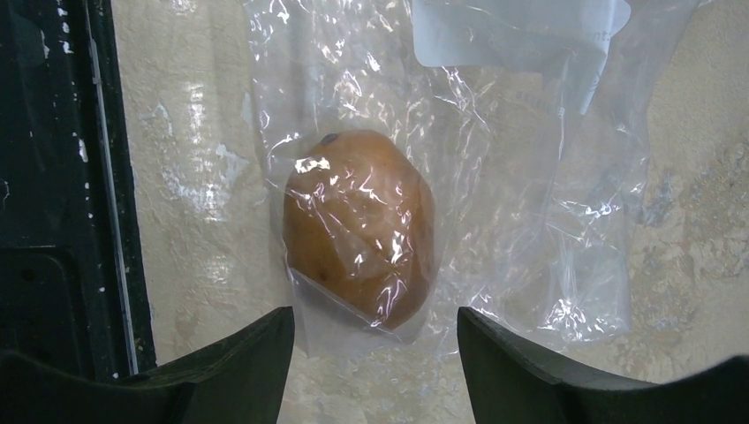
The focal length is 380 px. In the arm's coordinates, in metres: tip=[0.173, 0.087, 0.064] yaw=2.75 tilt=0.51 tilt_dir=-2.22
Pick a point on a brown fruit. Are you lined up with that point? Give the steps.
Brown fruit: pixel (357, 202)
Spot straight below the gripper: (372, 301)
Gap right in the picture: about -0.005 m
Gap up in the picture: about 0.039 m
Picture right, in the arm's axes = (cos(yaw), sin(yaw)) = (cos(2.75), sin(2.75)) = (-0.924, 0.382)
Picture up, in the arm's axes = (-sin(yaw), cos(yaw)) = (-0.382, -0.924)
Move = gap right * picture right + gap up * picture up = -0.005 * (-0.924, 0.382) + 0.039 * (-0.382, -0.924) = (-0.010, -0.038) m
New position = tip + move = (0.173, 0.087) + (-0.010, -0.038) = (0.163, 0.049) m
Distance to move = sqrt((-0.010)^2 + (-0.038)^2) = 0.039 m
Lined up (within 0.02 m)? 0.039 >= 0.02, so no
